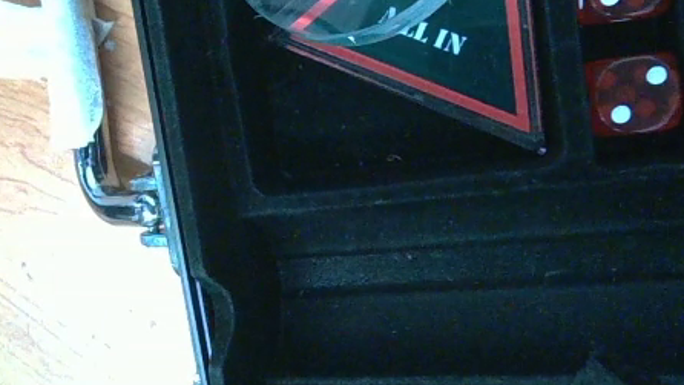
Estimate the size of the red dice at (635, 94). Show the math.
Physical size ≈ 1.5 cm
Edges: (631, 57), (640, 133)
Size in pixels = √((640 − 631)² + (133 − 57)²) = 77 px
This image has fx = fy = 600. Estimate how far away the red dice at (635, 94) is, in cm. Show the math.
Distance = focal length × physical size / size in pixels = 600 × 1.5 / 77 = 11.7 cm
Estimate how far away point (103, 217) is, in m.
0.166
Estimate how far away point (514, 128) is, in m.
0.133
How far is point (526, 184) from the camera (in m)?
0.124
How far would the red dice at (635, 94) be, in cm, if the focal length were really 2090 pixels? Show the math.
Distance = focal length × physical size / size in pixels = 2090 × 1.5 / 77 = 40.7 cm
